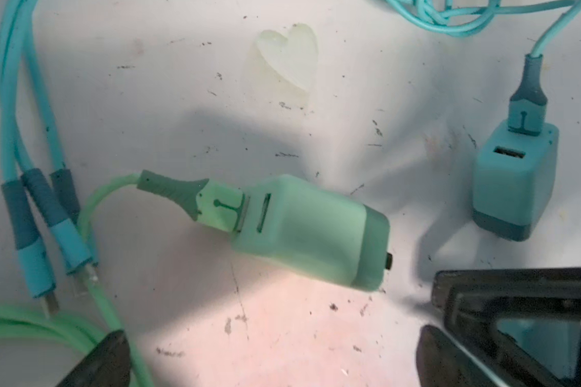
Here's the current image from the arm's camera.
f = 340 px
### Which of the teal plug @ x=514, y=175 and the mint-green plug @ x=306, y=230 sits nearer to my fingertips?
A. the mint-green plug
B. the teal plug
A.

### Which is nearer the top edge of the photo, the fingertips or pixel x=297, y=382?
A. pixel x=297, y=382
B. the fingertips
B.

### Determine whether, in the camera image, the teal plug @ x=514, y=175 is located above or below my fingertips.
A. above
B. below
A.

